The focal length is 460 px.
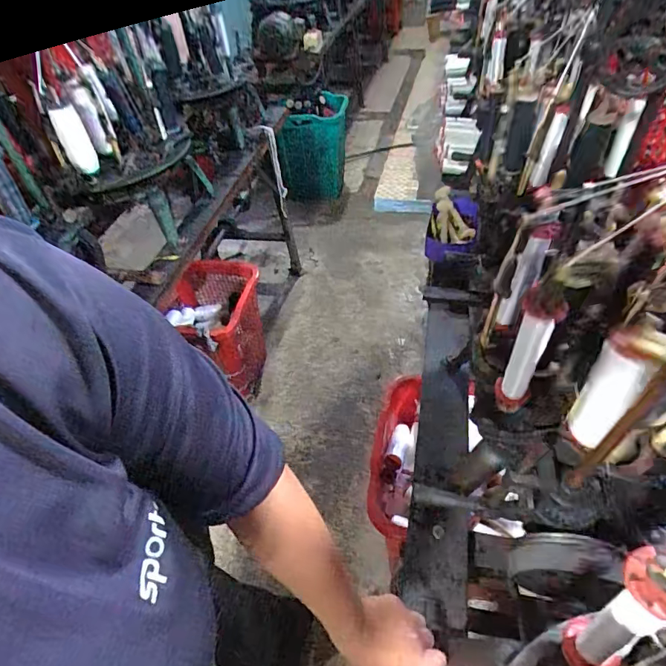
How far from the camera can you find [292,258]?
195.9cm

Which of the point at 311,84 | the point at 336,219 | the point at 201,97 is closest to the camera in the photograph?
the point at 201,97

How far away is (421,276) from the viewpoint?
2027 mm

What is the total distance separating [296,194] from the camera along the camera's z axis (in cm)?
232.5

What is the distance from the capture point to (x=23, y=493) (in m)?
0.192

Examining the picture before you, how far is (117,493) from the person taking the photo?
222mm

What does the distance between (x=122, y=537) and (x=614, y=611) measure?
320 mm

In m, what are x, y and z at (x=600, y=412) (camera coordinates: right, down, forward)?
(0.282, 0.084, 0.481)

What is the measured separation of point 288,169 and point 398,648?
83.56 inches

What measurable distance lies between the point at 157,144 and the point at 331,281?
1087 millimetres

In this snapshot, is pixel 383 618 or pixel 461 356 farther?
pixel 461 356

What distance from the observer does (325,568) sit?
1.461ft

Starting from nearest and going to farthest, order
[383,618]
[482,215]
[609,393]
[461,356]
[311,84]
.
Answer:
[609,393] < [383,618] < [461,356] < [482,215] < [311,84]

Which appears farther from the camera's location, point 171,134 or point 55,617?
point 171,134

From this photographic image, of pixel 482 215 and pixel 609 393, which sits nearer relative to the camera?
pixel 609 393

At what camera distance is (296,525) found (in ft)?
1.375

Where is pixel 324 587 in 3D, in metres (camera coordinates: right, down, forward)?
(-0.008, 0.252, 0.452)

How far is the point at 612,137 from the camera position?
79.6cm

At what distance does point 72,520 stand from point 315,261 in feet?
6.340

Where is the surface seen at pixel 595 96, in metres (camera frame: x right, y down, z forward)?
(0.393, -0.354, 0.681)

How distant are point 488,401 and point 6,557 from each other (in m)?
0.521

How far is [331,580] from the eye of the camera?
454 mm

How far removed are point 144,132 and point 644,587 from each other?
116.0 cm
